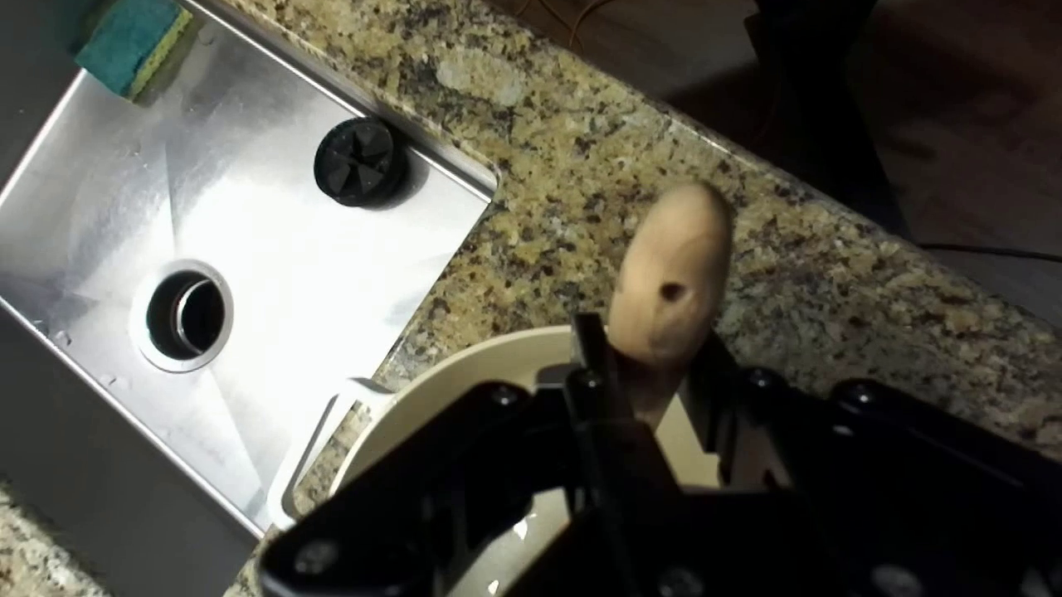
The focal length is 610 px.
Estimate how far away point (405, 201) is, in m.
0.570
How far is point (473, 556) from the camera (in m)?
0.115
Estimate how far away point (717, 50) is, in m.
1.207
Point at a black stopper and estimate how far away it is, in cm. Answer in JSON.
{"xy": [357, 162], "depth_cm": 55.3}
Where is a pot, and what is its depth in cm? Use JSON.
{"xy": [464, 359], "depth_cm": 26.7}
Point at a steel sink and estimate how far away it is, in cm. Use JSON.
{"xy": [249, 249], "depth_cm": 60.0}
